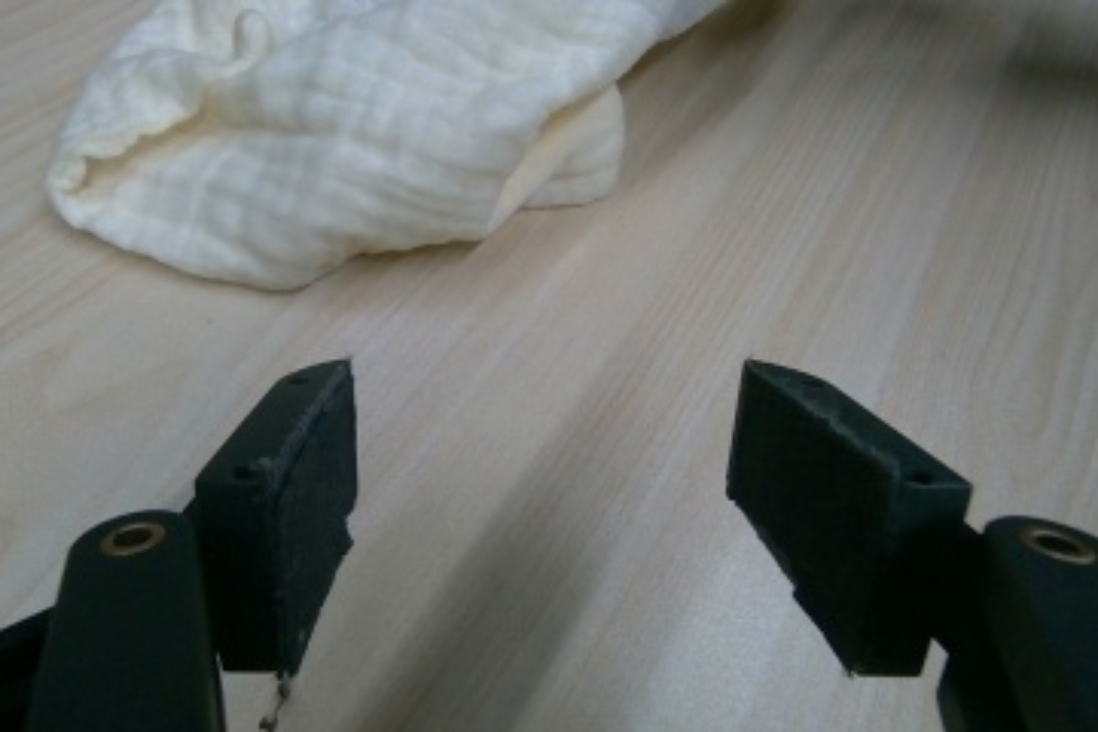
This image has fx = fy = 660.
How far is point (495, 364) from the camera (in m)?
0.151
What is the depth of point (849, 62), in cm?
22.4
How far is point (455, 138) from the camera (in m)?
0.140
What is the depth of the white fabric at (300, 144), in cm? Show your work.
True size ≈ 13.7 cm
Opposite edges: (59, 144), (620, 144)
Apparent size = 620 - 59 = 561 px
Depth = focal length · true size / apparent size = 660 · 13.7 / 561 = 16.1 cm
